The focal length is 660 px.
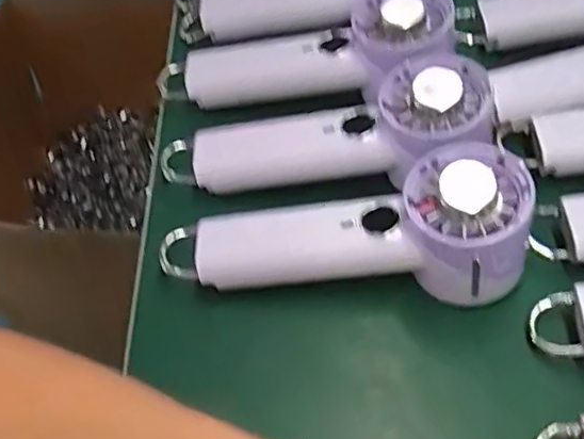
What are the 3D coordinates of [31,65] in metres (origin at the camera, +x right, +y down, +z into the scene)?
(-0.425, -0.250, 1.096)

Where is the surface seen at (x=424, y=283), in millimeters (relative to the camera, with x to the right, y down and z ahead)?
(70, 34, 345)

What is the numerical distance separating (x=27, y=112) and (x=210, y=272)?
0.969 metres

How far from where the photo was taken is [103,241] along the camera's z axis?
739 mm

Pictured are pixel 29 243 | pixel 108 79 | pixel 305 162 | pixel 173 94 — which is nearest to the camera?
pixel 305 162

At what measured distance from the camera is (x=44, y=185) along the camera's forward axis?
1.120 meters

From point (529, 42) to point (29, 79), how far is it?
2.984ft

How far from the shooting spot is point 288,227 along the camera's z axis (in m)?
0.350

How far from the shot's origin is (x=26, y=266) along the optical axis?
0.760 meters

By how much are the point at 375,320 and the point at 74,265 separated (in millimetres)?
498

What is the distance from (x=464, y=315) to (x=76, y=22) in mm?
843

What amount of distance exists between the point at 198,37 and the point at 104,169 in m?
0.716

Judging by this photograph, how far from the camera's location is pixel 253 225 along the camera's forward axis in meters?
0.358

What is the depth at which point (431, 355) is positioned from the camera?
351mm

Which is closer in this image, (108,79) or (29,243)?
(29,243)

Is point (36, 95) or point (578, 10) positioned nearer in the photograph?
point (578, 10)

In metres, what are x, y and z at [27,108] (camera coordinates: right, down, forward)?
(-0.468, -0.196, 1.184)

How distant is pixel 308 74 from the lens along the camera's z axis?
42.5 centimetres

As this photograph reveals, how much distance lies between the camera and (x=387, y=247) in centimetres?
33.4

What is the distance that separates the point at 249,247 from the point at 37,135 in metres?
1.001

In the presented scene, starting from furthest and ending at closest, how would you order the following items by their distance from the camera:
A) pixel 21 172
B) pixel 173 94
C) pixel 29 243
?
pixel 21 172
pixel 29 243
pixel 173 94

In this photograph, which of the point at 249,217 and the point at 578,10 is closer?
the point at 249,217

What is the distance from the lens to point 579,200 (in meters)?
0.358
